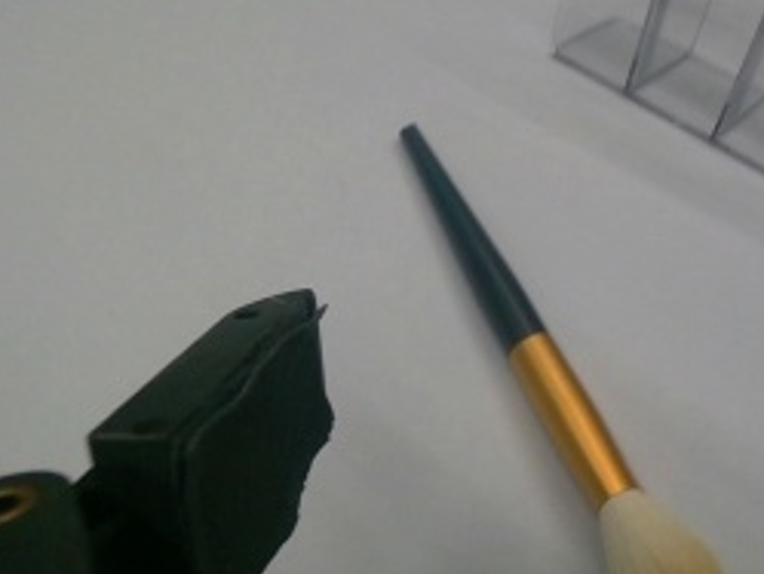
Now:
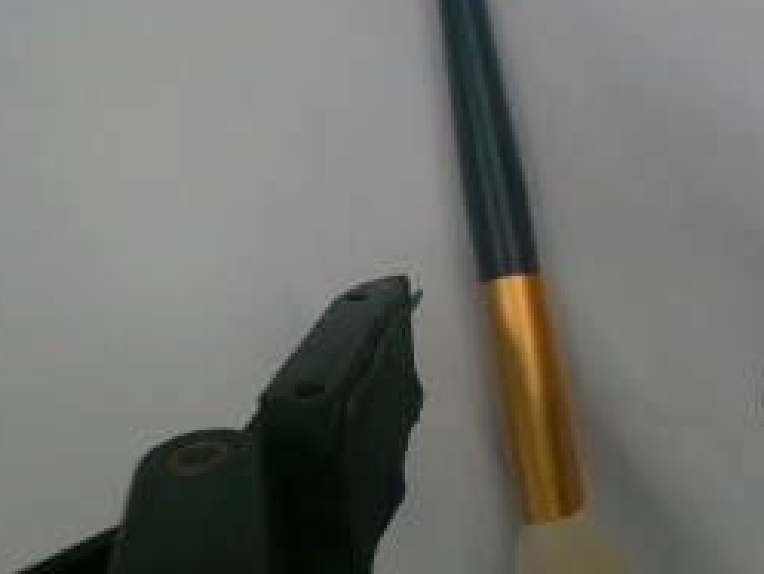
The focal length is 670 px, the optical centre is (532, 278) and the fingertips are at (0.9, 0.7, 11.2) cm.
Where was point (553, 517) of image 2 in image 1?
[623, 489]
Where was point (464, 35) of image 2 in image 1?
[458, 217]
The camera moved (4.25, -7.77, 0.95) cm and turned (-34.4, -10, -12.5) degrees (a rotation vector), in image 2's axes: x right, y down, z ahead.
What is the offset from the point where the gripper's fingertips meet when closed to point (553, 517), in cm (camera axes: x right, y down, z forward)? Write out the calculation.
Match in image 1: (623, 489)
Lens distortion: small
Without the rotation = (623, 489) rotated by (34.4, 10, 12.5) degrees = (743, 106)
Parallax in y = 106 - 517 = -411 px
Pixels from centre = 106 - 278 = -172 px
Depth = (focal length * move down - pixels from centre * move ahead) / parallax = (670 * (-7.77) - (-172) * 0.95) / (-411) = (-5205.9 - (-163.4)) / (-411) = -5042.5 / (-411) = 12.3 cm
Right of the camera = (x - centre x) * depth / focal length = (553 - 532) * 12.3 / 670 = 0.4 cm
Down from the camera = (y - centre y) * depth / focal length = (517 - 278) * 12.3 / 670 = 4.4 cm
Offset = (right, down, depth) - fingertips = (0.4, 4.4, 12.3) - (0.9, 0.7, 11.2) = (-0.5, 3.7, 1.1) cm
Between the fingers? no
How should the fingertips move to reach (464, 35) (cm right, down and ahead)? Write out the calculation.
Match in image 1: (458, 217)
Lens distortion: small
Without the rotation = (458, 217) rotated by (34.4, 10, 12.5) degrees = (647, -279)
Parallax in y = -279 - 35 = -314 px
Pixels from centre = -279 - 278 = -557 px
Depth = (focal length * move down - pixels from centre * move ahead) / parallax = (670 * (-7.77) - (-557) * 0.95) / (-314) = (-5205.9 - (-529.15)) / (-314) = -4676.75 / (-314) = 14.9 cm
Right of the camera = (x - centre x) * depth / focal length = (464 - 532) * 14.9 / 670 = -1.5 cm
Down from the camera = (y - centre y) * depth / focal length = (35 - 278) * 14.9 / 670 = -5.4 cm
Offset = (right, down, depth) - fingertips = (-1.5, -5.4, 14.9) - (0.9, 0.7, 11.2) = (-2.4, -6.1, 3.7) cm
Between the fingers? no
